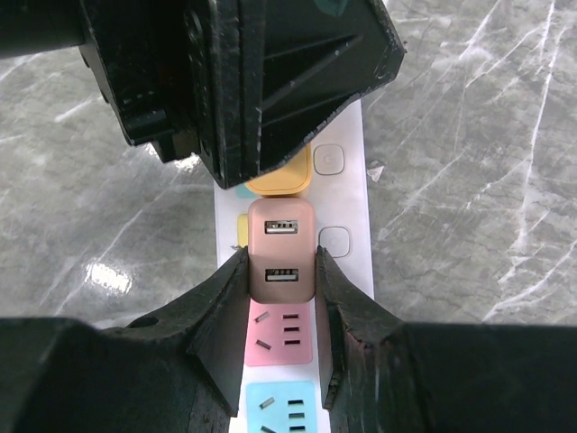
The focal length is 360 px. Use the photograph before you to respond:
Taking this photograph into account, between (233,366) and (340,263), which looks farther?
(340,263)

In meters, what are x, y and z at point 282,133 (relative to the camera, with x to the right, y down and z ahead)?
(-0.004, -0.024, 0.105)

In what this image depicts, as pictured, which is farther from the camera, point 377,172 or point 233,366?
point 377,172

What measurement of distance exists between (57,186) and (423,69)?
23.3 cm

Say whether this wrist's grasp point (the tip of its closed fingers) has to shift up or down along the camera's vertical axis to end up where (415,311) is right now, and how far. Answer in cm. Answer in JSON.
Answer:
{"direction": "down", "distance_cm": 3.8}

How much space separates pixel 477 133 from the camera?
20.9cm

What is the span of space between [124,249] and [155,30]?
16.6 centimetres

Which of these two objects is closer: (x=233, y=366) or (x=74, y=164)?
(x=233, y=366)

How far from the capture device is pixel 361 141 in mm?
182

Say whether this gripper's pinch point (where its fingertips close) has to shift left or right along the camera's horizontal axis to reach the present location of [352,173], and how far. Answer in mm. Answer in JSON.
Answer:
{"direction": "right", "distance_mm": 34}

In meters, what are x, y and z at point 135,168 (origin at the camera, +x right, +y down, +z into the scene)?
(-0.096, -0.028, 0.213)

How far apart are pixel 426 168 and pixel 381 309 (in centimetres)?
14.5

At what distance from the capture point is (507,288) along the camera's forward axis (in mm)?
203

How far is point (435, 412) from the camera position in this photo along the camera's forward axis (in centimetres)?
2.9

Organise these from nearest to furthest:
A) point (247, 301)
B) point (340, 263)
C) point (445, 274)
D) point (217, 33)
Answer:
1. point (217, 33)
2. point (247, 301)
3. point (340, 263)
4. point (445, 274)

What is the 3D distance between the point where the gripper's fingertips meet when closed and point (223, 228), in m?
0.05

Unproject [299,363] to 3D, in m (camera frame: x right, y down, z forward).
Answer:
(0.002, 0.071, 0.169)

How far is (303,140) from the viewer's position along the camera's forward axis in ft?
0.35

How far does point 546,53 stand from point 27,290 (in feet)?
1.12

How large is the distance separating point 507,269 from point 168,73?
0.675 ft

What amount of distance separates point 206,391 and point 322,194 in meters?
0.12

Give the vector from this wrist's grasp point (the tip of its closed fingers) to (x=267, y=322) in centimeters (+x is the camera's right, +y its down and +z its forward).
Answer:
(-0.8, 3.3, 2.1)

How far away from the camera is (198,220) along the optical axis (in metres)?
0.21

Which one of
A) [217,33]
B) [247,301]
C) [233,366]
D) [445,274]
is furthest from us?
[445,274]

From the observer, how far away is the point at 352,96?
0.401ft

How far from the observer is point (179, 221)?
0.21 meters

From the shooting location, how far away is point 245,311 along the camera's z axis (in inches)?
5.04
